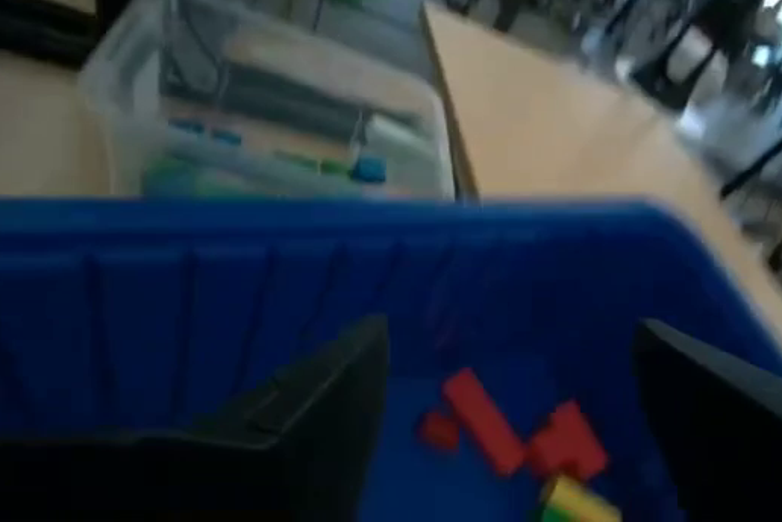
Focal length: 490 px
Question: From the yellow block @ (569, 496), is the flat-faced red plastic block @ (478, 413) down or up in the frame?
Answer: up

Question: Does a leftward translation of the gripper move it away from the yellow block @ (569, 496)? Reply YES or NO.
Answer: YES

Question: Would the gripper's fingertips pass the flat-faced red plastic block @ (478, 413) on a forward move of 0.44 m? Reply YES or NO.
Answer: YES

